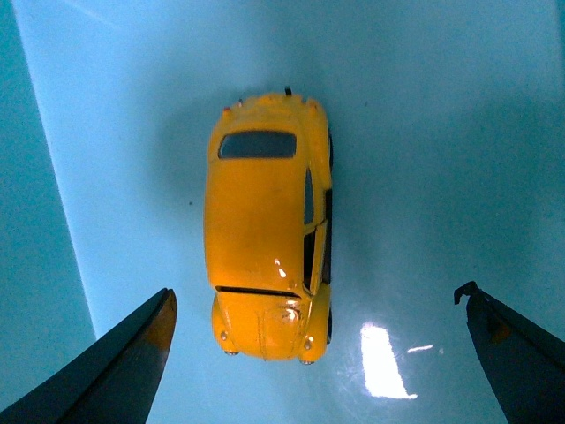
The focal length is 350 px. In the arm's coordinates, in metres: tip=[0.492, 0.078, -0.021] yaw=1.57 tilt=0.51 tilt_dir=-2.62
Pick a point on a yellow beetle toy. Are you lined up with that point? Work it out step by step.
Yellow beetle toy: at (267, 225)
Where the gripper would land: (322, 276)
Offset right in the picture ≈ -0.016 m
Offset up in the picture ≈ 0.017 m
Picture right, in the arm's axes = (cos(yaw), sin(yaw)) = (cos(1.57), sin(1.57)) = (0.001, 1.000)
Picture up, in the arm's axes = (-sin(yaw), cos(yaw)) = (-1.000, 0.001)
Move = offset right × picture right + offset up × picture up = -0.016 × (0.001, 1.000) + 0.017 × (-1.000, 0.001) = (-0.017, -0.016) m
Goal = tip + move = (0.492, 0.078) + (-0.017, -0.016) = (0.475, 0.062) m
Length of the move = √((-0.017)² + (-0.016)²) = 0.023 m
Lined up (within 0.02 m)? 0.023 ≥ 0.02, so no
